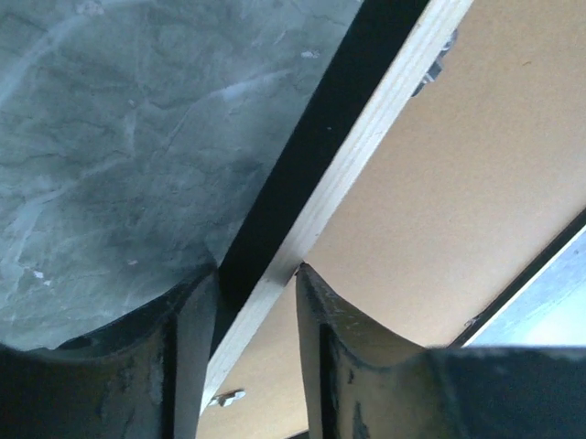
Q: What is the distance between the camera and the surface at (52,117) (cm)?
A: approximately 8.6 centimetres
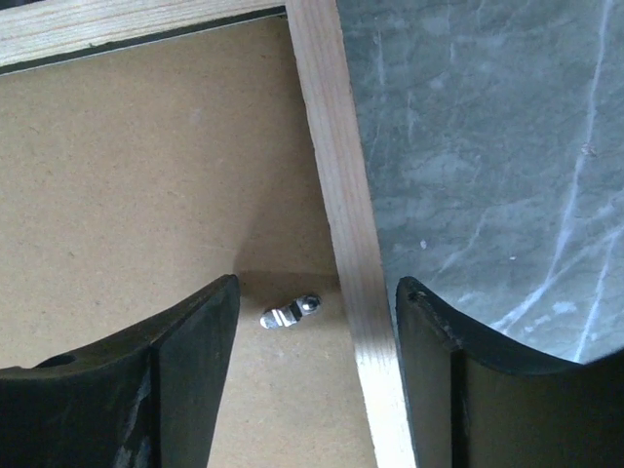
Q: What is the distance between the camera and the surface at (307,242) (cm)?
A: approximately 15.1 centimetres
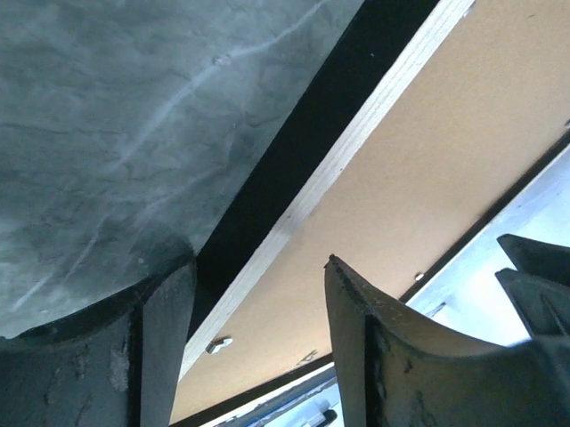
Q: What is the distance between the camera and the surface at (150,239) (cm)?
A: approximately 12.8 centimetres
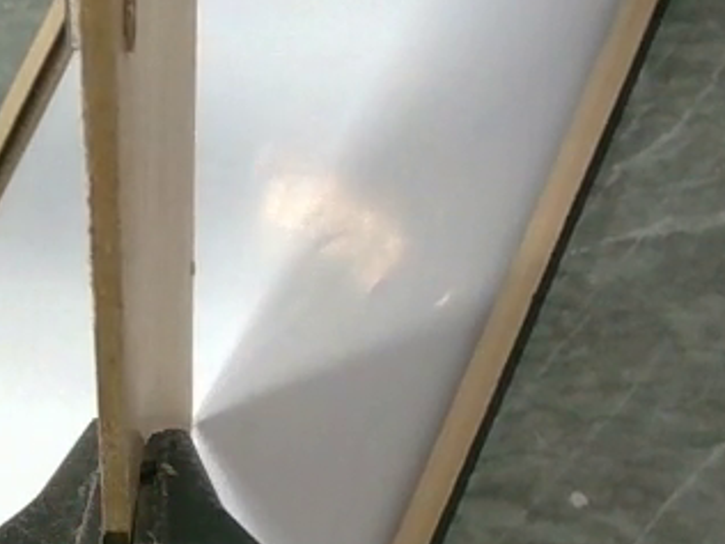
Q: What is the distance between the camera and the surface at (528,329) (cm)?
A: approximately 46.0 centimetres
